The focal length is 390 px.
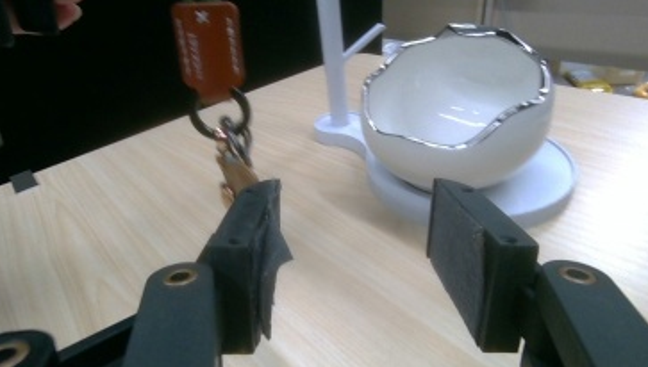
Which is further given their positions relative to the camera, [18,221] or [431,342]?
[18,221]

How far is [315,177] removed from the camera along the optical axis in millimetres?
357

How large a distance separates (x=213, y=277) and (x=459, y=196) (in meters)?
0.057

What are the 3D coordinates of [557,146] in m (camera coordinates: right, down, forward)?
(0.201, -0.031, 0.332)

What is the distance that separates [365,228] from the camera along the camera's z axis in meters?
0.289

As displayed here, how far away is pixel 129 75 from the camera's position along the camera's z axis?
0.683 meters

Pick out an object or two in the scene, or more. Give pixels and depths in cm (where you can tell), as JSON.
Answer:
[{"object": "orange-brown leather tag", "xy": [207, 43], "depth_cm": 14.8}, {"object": "dark metal ring", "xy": [222, 118]}]

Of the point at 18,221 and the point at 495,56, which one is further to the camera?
the point at 18,221

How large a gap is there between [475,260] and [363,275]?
0.178 metres

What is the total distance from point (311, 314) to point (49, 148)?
0.644m

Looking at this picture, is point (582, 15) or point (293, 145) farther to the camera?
point (582, 15)

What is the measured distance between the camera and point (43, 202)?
0.363 metres

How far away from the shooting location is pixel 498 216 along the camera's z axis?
81 mm

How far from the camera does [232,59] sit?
15.3cm

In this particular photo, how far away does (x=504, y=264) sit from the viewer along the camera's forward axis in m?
0.072

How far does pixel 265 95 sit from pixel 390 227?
332 millimetres

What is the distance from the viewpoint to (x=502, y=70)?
11.55 inches

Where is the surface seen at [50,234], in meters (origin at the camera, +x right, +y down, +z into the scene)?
(-0.229, 0.043, 0.320)
